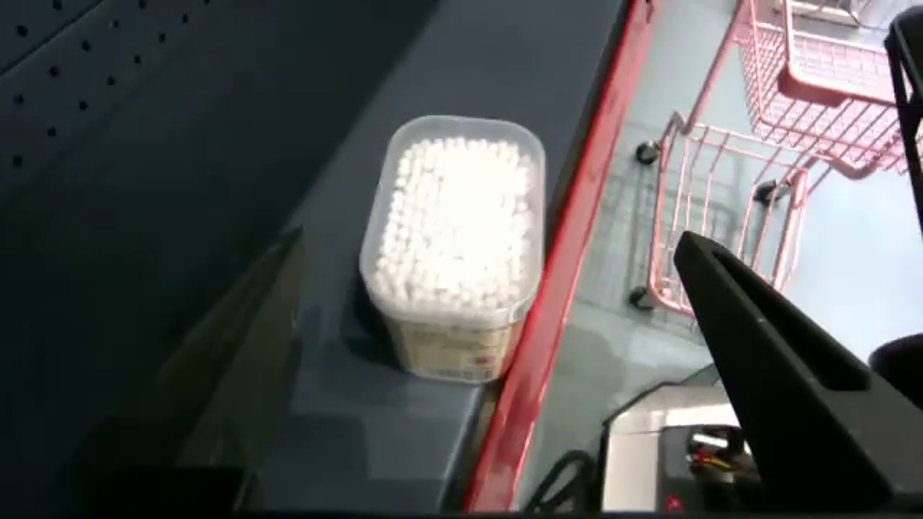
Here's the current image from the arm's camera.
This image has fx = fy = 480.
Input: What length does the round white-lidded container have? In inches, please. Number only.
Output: 4.4
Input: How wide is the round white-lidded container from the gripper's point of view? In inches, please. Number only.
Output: 2.5
